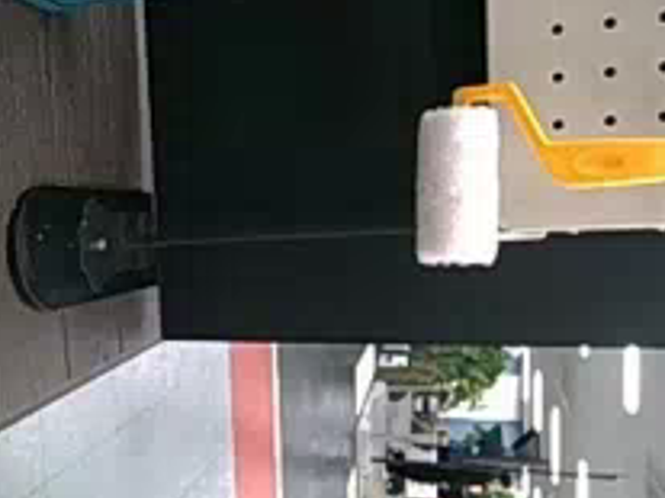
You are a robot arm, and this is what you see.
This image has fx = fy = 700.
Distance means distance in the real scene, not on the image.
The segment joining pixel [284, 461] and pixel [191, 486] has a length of 0.90 m.
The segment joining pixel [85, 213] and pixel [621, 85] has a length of 0.33 m.
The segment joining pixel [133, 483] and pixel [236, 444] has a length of 1.17 m.
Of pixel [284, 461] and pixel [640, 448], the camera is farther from pixel [640, 448].
